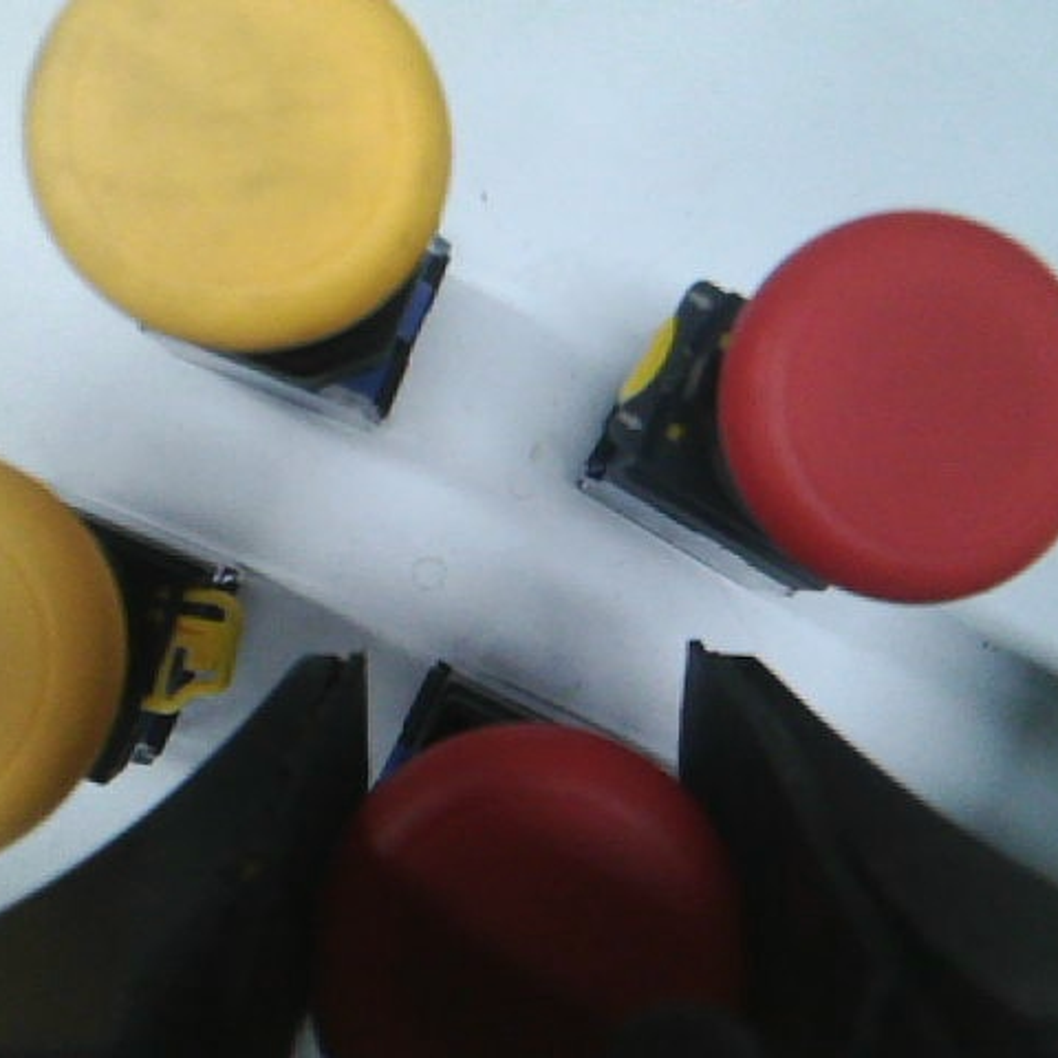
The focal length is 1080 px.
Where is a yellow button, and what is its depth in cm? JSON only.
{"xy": [241, 155], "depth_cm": 9.9}
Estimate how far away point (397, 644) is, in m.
0.172
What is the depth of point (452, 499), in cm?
17.5
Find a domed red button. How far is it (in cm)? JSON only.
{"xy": [911, 391], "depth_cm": 10.5}
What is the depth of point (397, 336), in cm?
14.6
